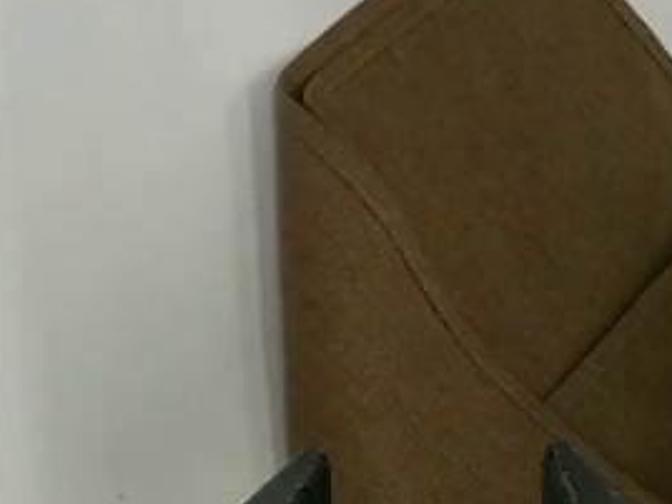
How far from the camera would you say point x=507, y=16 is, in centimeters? It's 43.3 cm away.
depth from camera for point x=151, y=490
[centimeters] Maybe 31.8 cm.
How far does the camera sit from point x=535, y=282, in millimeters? About 398 mm from the camera.
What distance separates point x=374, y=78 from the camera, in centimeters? The camera is 39.7 cm from point x=374, y=78.
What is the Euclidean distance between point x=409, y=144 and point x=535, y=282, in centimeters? That's roughly 7.5 cm.
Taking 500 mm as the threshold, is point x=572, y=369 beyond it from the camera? No.
